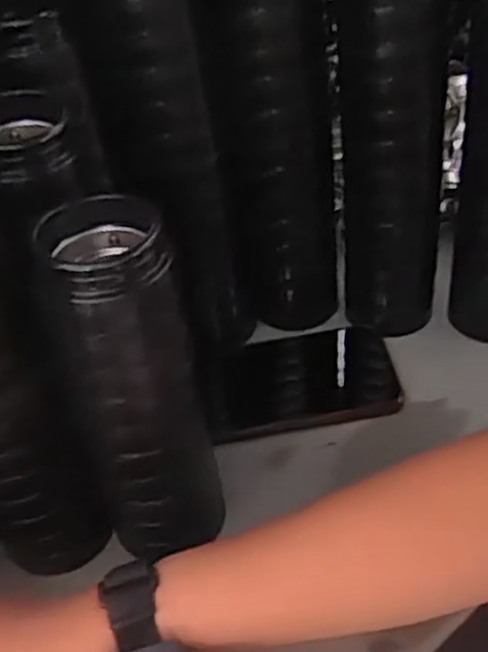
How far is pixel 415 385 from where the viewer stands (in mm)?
523

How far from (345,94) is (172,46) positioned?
99 millimetres

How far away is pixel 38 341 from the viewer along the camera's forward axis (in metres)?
0.330

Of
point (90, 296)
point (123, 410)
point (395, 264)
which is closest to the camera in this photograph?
point (90, 296)

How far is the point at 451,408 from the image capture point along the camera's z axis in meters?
0.507

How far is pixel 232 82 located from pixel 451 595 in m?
0.294

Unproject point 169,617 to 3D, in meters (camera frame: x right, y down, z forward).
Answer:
(-0.032, 0.128, 0.340)

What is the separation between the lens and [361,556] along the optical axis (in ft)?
1.117

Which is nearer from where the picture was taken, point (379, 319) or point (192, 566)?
point (192, 566)

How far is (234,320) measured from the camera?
1.804ft

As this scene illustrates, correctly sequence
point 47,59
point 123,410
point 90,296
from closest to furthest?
point 90,296, point 123,410, point 47,59

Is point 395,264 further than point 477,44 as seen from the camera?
Yes

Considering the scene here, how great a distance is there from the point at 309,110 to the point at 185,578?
27.3cm

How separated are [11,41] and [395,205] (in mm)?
240

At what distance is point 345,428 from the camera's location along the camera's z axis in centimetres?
50.1

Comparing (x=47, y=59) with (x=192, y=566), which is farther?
(x=47, y=59)

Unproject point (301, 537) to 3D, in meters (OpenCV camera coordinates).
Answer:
(0.026, 0.094, 0.347)

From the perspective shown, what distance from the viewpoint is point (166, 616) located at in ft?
1.117

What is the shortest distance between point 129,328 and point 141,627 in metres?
0.131

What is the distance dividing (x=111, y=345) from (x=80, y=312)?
2.3 cm

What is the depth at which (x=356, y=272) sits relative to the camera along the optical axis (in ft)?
1.747

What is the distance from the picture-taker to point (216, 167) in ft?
1.584

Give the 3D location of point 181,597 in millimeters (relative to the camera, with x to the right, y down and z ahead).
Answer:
(-28, 120, 342)
